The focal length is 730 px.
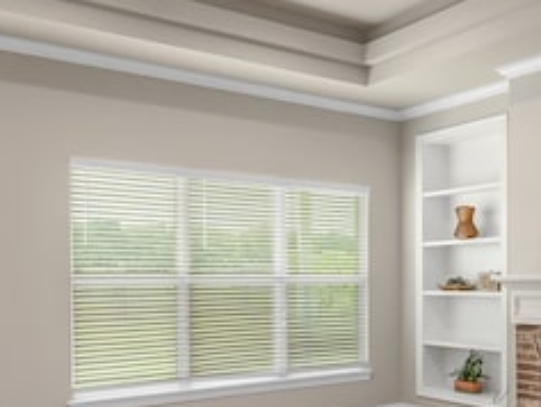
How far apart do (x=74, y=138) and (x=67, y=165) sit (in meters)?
0.20

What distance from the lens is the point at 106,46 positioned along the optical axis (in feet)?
17.8

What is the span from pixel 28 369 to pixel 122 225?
1210 mm

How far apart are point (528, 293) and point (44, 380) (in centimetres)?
347

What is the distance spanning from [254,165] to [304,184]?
20.1 inches

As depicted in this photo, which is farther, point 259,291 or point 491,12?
point 259,291

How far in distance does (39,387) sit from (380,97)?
3594 millimetres

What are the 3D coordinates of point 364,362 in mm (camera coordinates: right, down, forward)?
(888, 1494, 6697)

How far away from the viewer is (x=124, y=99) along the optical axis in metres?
5.77

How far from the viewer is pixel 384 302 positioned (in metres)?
6.82

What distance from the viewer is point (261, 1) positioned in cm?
546

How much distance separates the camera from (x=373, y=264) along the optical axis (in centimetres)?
680

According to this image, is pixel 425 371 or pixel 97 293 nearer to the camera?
pixel 97 293

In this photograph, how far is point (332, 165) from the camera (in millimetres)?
6660

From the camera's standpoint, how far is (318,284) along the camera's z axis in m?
6.58

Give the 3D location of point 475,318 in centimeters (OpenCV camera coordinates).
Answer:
(189, 106, 643)

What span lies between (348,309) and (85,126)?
2750mm

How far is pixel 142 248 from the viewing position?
5806mm

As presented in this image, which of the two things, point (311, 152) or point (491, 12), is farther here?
point (311, 152)

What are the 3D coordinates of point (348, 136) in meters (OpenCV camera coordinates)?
(0.74, -0.61, 6.77)

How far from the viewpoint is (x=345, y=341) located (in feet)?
21.9
